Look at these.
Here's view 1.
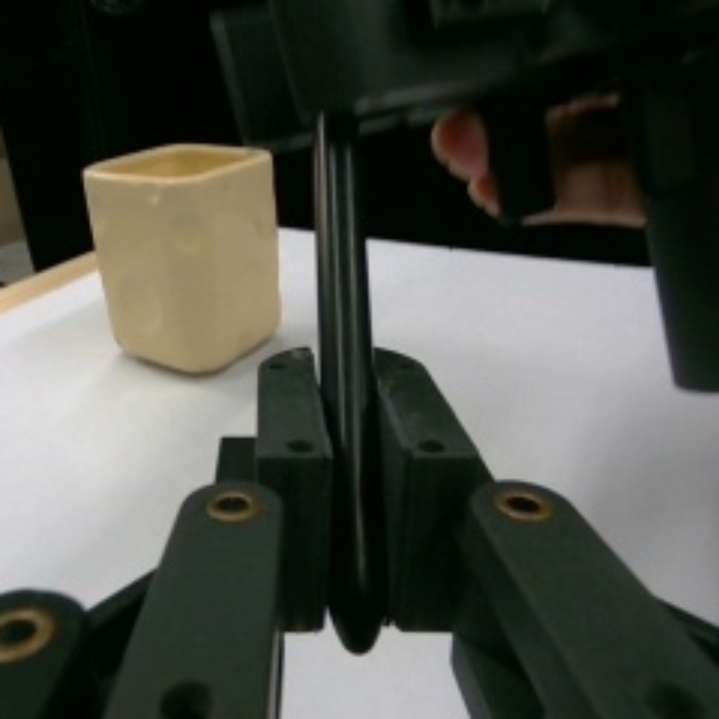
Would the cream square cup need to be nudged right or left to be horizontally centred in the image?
right
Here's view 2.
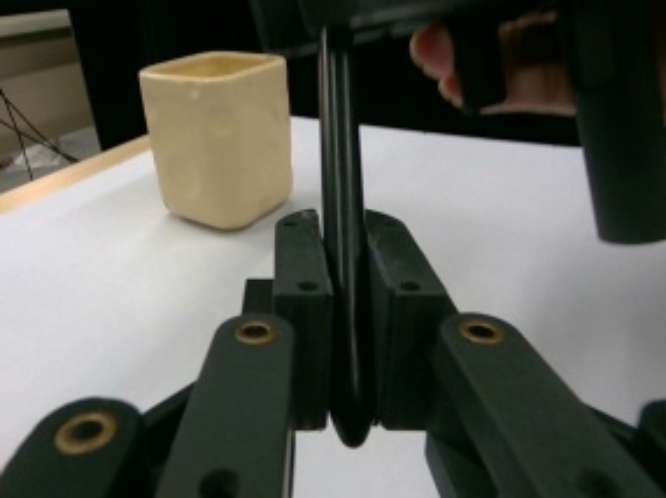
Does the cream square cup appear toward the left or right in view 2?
left
